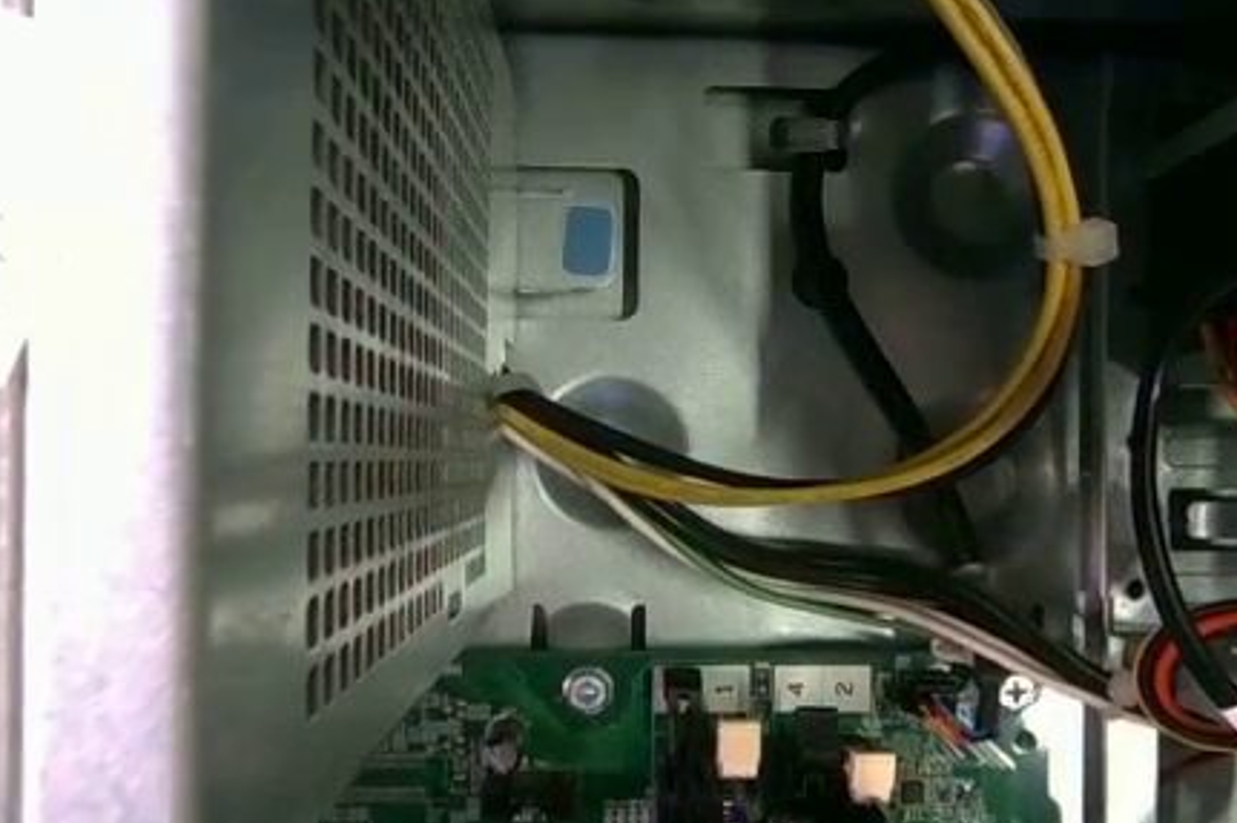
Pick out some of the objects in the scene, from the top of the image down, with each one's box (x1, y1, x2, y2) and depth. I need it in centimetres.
1. black cable: [789, 158, 982, 568]; 20.4 cm
2. white cable tie: [1033, 218, 1119, 267]; 12.8 cm
3. black cable: [499, 390, 832, 487]; 17.4 cm
4. black cable: [631, 499, 1108, 694]; 19.1 cm

